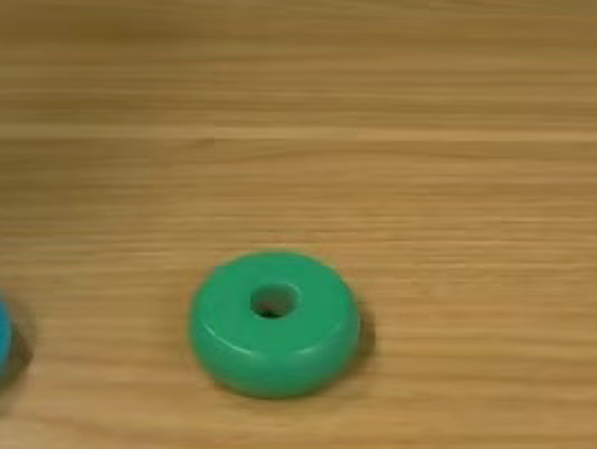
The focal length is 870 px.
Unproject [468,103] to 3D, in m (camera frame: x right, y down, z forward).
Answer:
(0.087, -0.062, 0.440)

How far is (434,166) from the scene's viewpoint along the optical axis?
0.397 meters

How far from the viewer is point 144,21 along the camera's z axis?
507 mm

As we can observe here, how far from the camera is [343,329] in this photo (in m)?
0.290

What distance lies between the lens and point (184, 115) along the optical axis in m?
0.427

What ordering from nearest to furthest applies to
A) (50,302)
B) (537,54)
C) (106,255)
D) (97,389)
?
(97,389)
(50,302)
(106,255)
(537,54)

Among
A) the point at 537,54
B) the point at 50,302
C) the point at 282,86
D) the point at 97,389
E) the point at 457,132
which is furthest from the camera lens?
the point at 537,54

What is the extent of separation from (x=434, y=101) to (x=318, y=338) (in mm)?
197

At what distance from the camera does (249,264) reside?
31.2 cm

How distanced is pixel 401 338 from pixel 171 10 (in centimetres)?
29.0

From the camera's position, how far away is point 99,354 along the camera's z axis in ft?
1.002

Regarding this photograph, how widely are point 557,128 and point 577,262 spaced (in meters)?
0.102

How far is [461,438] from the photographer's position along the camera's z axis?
0.912 ft

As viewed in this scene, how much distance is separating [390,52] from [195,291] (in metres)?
0.231

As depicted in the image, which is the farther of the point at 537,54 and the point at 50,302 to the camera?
the point at 537,54

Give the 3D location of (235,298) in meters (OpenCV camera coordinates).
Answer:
(-0.021, 0.025, 0.300)

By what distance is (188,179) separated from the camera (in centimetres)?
38.7

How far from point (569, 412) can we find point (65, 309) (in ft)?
0.594

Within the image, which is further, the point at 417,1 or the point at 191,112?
the point at 417,1

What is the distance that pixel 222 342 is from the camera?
0.284 metres

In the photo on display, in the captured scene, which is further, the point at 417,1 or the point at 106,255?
the point at 417,1

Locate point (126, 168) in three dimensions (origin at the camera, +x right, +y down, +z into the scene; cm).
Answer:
(-7.6, -2.5, 39.2)

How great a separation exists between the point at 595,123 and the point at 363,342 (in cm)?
19.6
